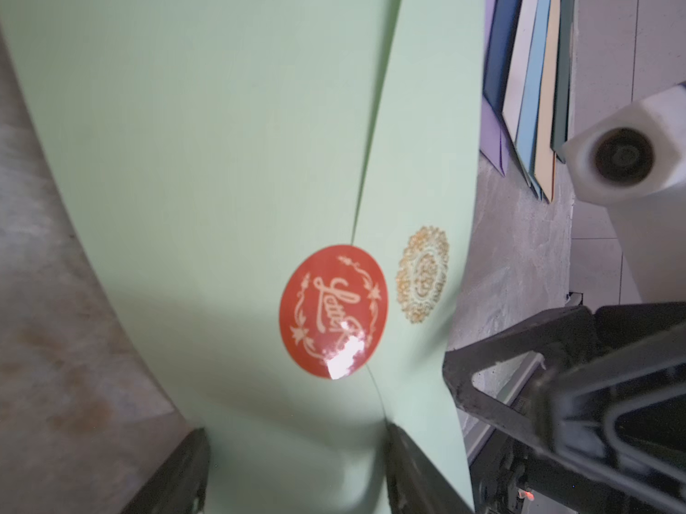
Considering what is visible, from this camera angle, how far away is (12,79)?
0.175 ft

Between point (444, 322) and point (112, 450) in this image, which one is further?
point (444, 322)

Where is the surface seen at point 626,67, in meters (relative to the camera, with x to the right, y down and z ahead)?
(0.373, -0.238, 0.478)

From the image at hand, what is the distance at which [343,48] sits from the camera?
68 mm

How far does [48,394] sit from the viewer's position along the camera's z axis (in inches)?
2.38

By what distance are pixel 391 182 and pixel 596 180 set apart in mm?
125

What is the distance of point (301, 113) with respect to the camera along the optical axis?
2.65 inches

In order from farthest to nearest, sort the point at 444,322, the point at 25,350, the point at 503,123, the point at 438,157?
the point at 503,123 > the point at 444,322 > the point at 438,157 > the point at 25,350

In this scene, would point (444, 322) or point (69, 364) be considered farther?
point (444, 322)

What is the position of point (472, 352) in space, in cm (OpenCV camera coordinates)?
(5.4, 3.9, 14.0)

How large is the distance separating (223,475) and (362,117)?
0.098m

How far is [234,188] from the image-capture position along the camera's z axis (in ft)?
0.212

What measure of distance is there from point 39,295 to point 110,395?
28 mm

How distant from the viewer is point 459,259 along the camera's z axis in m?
0.108

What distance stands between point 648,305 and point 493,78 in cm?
15.8

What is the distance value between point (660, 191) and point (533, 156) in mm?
181

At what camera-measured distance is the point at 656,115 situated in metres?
0.139

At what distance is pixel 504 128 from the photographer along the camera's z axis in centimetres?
25.8

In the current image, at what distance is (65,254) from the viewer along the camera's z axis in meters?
0.061

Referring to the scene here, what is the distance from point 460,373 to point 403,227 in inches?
3.20

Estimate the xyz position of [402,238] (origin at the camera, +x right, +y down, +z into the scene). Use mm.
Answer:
(15, -4, 86)

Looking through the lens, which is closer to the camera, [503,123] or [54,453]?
[54,453]

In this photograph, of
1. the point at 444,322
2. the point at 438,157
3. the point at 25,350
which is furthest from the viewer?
the point at 444,322
